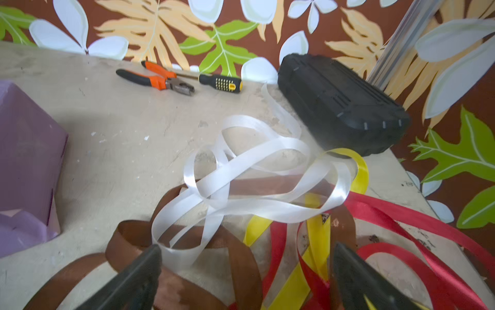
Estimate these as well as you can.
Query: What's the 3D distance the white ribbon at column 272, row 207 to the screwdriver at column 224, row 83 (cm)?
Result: 25.8 cm
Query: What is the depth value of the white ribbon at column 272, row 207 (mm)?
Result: 195 mm
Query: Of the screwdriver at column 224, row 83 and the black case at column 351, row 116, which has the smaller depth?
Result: the black case
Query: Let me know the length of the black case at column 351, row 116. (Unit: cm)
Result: 24.5 cm
